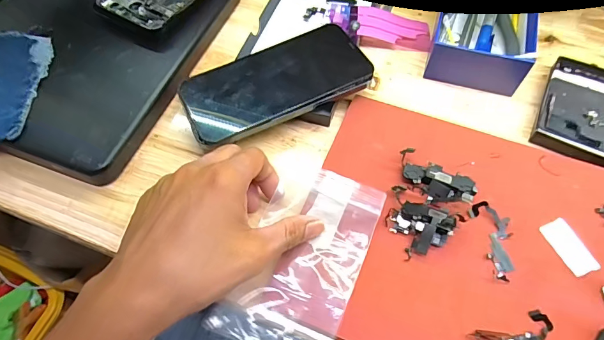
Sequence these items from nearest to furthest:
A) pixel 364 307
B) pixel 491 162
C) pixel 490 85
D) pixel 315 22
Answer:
pixel 364 307, pixel 491 162, pixel 490 85, pixel 315 22

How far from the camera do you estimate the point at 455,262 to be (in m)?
0.268

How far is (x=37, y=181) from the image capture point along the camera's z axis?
0.314 m

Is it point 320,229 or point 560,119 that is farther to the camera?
point 560,119

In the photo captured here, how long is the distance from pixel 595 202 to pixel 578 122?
7.6 cm

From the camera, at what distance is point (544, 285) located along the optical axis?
257mm

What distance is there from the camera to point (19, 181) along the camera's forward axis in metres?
0.318

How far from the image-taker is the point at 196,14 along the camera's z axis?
0.367 meters

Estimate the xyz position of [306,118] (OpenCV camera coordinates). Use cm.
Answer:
(0.4, -4.6, 33.9)

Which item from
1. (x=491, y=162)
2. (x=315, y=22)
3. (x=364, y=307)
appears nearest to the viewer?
(x=364, y=307)

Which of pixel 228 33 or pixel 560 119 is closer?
pixel 560 119

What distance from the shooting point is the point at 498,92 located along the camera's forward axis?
0.341 meters

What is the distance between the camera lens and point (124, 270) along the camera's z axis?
0.207 m

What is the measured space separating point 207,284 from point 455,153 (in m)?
0.216

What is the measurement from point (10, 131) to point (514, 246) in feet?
1.293

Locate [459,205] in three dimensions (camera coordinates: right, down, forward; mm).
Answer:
(118, 27, 287)

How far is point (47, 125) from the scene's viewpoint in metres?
0.312

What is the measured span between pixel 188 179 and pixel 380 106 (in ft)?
0.613

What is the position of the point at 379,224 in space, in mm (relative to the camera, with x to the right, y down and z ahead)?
(56, 40, 278)

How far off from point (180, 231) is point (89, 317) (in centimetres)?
6.1

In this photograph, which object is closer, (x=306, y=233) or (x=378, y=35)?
(x=306, y=233)

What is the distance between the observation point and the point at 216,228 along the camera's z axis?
0.220 m

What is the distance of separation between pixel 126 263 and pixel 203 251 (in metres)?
0.041
